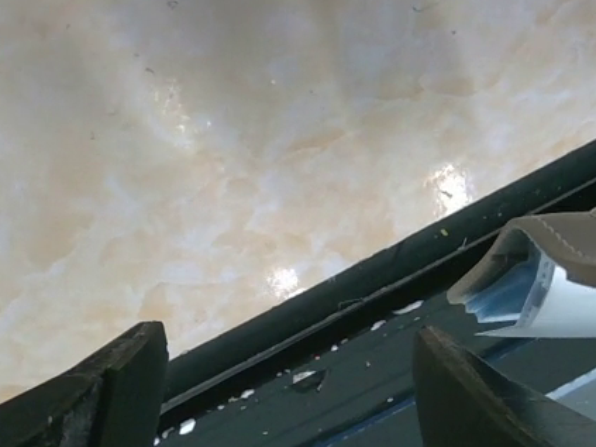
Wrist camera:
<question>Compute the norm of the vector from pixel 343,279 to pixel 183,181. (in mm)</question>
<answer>92 mm</answer>
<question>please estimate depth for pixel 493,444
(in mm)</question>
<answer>89 mm</answer>
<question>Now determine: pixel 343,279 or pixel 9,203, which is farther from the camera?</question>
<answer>pixel 343,279</answer>
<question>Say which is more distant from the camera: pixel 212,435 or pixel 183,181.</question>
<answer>pixel 212,435</answer>
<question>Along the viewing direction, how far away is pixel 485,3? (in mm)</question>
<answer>231 mm</answer>
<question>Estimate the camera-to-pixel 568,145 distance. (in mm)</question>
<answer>276 mm</answer>
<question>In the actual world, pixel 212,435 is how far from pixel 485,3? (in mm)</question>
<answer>234 mm</answer>
